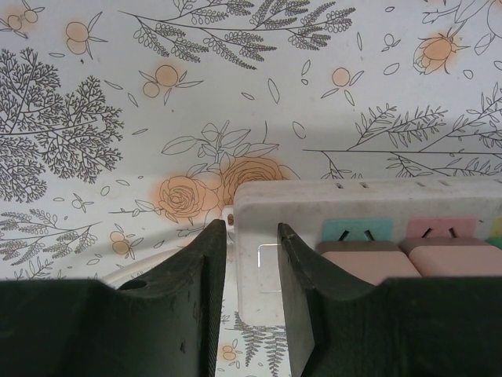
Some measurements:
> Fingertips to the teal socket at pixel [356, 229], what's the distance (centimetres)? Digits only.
5.2
